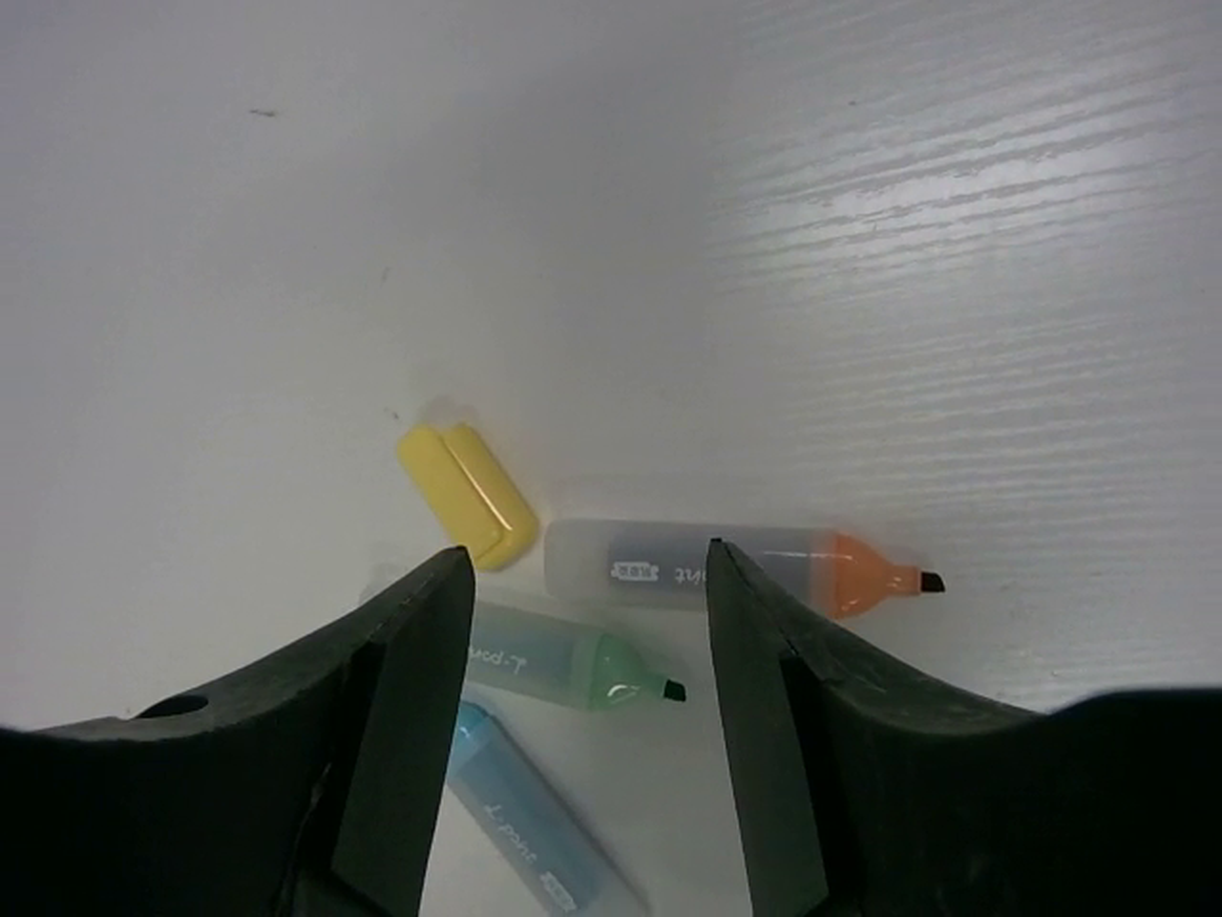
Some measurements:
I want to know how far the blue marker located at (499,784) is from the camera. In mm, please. The blue marker located at (499,784) sits about 222 mm away.
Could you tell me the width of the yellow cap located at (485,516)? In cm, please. It measures about 2.3 cm.
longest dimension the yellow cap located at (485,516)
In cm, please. 4.6 cm or so.
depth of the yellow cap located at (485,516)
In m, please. Roughly 0.211 m.
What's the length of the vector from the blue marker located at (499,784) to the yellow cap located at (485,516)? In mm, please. 81 mm
